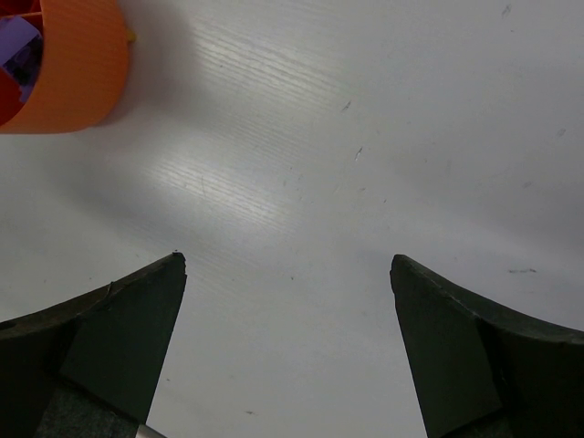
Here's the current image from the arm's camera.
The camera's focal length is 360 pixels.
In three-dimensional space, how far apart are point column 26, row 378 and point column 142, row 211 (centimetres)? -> approx 30.1 centimetres
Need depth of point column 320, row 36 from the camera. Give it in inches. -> It's about 10.6 inches away.
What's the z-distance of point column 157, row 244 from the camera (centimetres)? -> Around 35.0 centimetres.
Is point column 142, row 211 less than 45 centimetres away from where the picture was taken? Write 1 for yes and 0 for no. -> 1
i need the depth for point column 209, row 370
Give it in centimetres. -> I'd say 36.5 centimetres.
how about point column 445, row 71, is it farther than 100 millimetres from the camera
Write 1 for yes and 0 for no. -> 1
